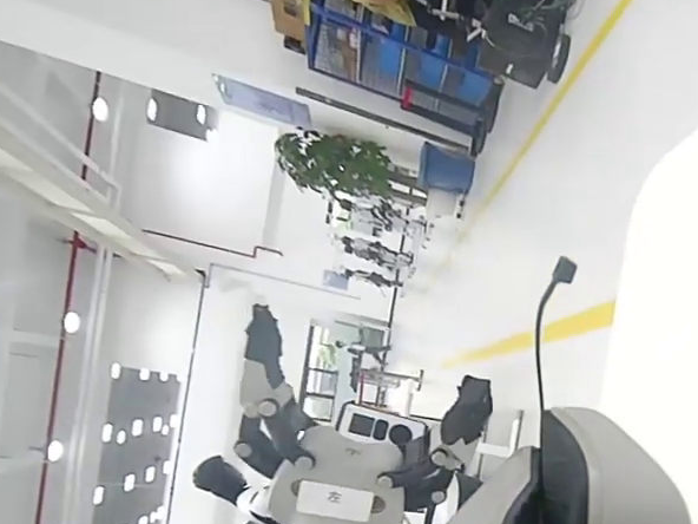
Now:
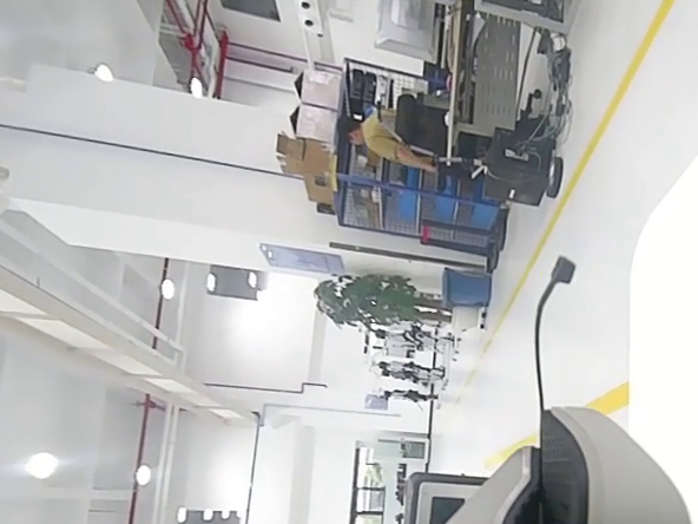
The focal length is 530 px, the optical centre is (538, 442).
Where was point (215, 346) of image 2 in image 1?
[155, 187]
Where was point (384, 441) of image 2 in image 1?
[342, 324]
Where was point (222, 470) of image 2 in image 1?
[161, 329]
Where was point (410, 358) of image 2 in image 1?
[377, 237]
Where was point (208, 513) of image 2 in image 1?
[144, 373]
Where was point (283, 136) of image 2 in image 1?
out of view
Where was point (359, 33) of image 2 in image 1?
out of view
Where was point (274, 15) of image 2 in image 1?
out of view
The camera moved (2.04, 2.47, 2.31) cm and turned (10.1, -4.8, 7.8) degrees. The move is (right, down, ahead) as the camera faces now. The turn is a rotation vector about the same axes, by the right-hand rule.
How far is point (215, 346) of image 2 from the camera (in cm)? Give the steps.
Match in image 1: (155, 187)
Lens distortion: small
Without the rotation = (155, 187) rotated by (-10.1, 4.8, -7.8) degrees = (216, 348)
Parallax in y = 348 - 346 = 2 px, too small to triangulate
Estimated depth ~ 673.7 cm
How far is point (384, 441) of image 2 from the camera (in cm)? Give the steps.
Match in image 1: (342, 324)
Lens distortion: small
Without the rotation = (342, 324) rotated by (-10.1, 4.8, -7.8) degrees = (387, 444)
Parallax in x = 387 - 384 = 3 px, too small to triangulate
Estimated depth ~ 705.0 cm
